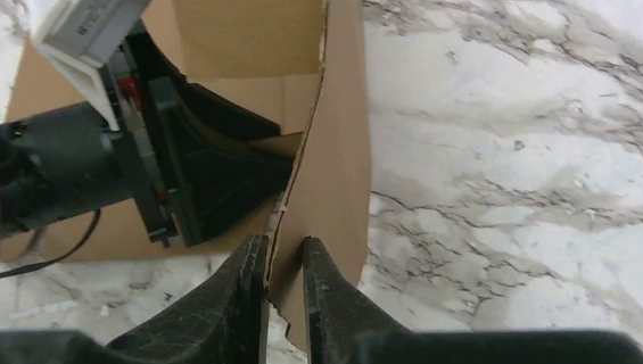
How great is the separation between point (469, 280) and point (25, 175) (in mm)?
240

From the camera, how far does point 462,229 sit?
300mm

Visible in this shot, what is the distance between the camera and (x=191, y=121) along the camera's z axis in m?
0.238

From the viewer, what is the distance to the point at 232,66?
0.573 feet

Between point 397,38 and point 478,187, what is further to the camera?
point 397,38

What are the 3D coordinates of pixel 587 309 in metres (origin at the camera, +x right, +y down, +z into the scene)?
(0.144, 0.069, 0.270)

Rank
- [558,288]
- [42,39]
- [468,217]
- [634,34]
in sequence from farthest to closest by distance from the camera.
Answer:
[634,34], [468,217], [558,288], [42,39]

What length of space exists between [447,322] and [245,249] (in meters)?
0.189

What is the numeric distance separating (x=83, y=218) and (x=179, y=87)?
0.145m

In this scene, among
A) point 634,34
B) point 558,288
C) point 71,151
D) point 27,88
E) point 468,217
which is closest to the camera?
point 71,151

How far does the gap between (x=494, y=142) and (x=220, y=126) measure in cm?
17.2

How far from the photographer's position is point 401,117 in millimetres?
337

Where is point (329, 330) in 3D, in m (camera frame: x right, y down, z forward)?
(0.001, 0.023, 0.078)

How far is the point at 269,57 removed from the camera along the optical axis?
0.172 metres

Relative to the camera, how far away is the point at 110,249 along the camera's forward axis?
13.31 inches

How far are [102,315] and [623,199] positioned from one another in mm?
330

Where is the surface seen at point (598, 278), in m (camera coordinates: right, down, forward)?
(0.152, 0.053, 0.275)

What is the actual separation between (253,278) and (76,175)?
16.3 centimetres

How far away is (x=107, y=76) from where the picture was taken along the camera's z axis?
20.9cm

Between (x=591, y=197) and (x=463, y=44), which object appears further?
(x=463, y=44)

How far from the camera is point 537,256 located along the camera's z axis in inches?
11.26

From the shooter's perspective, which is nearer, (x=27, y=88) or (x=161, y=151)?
(x=161, y=151)

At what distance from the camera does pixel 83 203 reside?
0.243m
